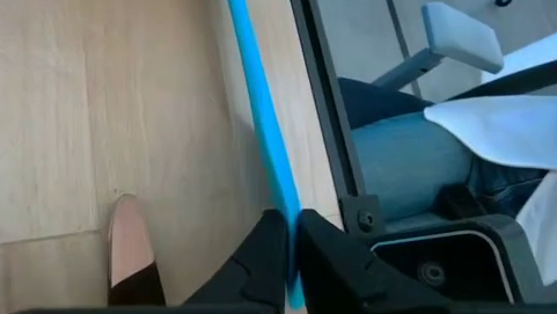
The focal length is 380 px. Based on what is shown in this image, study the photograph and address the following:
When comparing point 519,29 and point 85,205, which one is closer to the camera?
point 85,205

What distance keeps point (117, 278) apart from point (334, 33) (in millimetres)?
1646

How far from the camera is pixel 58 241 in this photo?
8.6cm

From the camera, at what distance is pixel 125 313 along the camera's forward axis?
35 millimetres

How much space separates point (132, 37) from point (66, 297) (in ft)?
0.251

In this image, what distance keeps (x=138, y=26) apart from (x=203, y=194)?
57 mm

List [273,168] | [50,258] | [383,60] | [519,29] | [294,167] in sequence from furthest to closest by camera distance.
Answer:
[519,29] → [383,60] → [294,167] → [273,168] → [50,258]

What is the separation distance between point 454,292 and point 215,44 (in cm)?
11.2

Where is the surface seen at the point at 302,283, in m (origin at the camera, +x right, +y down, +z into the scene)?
(0.006, 0.032, 0.095)

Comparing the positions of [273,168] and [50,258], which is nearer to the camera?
[50,258]

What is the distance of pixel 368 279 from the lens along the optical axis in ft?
0.218

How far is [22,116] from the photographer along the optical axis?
0.088 meters

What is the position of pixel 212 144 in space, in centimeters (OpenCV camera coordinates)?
(-2.2, -0.4, 12.0)

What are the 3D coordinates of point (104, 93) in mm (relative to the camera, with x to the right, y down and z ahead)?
(-50, -18, 103)

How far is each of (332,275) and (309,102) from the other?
9.6 cm

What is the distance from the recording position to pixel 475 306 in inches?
1.47

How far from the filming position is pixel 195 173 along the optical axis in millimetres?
114

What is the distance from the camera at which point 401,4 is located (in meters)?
2.072

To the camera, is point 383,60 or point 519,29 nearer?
point 383,60

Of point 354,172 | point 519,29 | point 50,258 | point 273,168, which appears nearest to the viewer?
point 50,258

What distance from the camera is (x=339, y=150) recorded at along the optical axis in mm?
162

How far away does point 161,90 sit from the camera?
11.5cm
